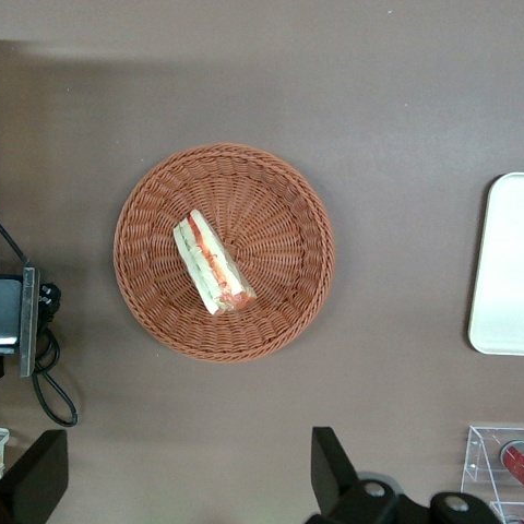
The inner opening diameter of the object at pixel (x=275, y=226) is 27.8 cm.
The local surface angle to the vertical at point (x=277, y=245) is 89°.
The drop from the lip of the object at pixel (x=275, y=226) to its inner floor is 4.0 cm.
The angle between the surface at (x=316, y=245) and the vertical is 34°.
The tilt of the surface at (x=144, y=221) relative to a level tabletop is 52°.
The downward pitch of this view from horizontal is 81°.
